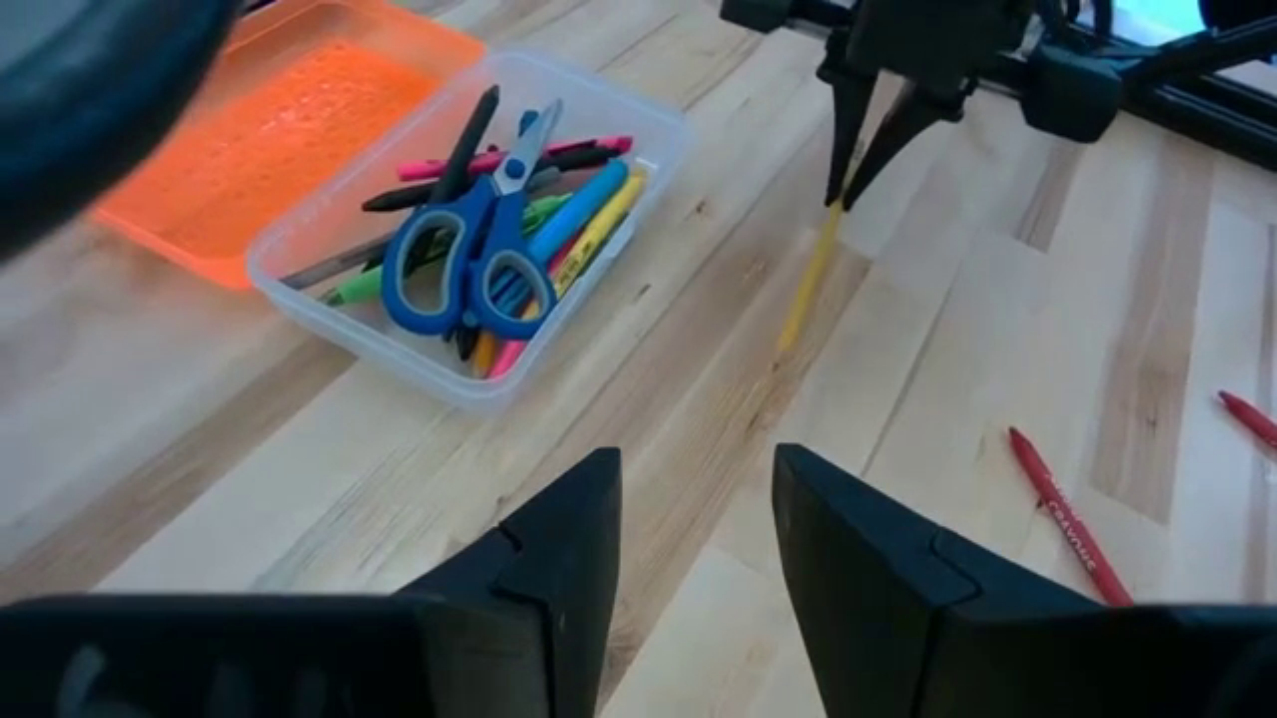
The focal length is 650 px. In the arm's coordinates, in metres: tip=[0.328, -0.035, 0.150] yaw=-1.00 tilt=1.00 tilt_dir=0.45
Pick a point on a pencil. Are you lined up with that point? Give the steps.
Pencil: pixel (809, 300)
Spot straight below the gripper: (596, 675)
Error right in the picture ~ 0.107 m
Error up in the picture ~ 0.189 m
Picture right, in the arm's axes = (cos(yaw), sin(yaw)) = (cos(-1.00), sin(-1.00)) = (0.540, -0.841)
Picture up, in the arm's axes = (-sin(yaw), cos(yaw)) = (0.841, 0.540)
Move = error right * picture right + error up * picture up = 0.107 * (0.540, -0.841) + 0.189 * (0.841, 0.540) = (0.217, 0.012) m
Goal = tip + move = (0.328, -0.035) + (0.217, 0.012) = (0.545, -0.023) m
Distance to move = sqrt(0.217**2 + 0.012**2) = 0.217 m
Lined up (within 0.02 m)? 0.217 >= 0.02, so no
